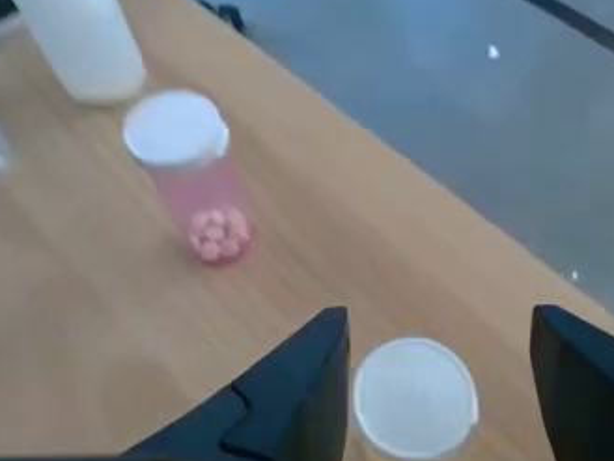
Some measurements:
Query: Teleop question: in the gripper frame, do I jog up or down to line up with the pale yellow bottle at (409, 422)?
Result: Down
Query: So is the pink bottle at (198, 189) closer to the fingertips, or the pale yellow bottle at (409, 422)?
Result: Nearer: the pale yellow bottle
